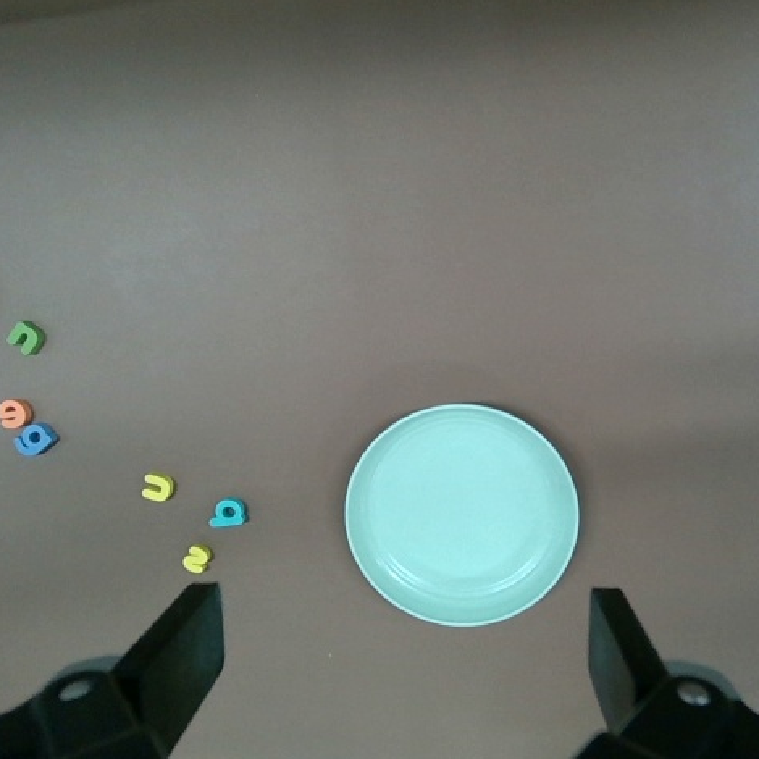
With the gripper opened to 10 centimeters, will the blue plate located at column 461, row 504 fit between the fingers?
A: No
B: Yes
A
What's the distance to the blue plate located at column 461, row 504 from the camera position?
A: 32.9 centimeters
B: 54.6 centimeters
B
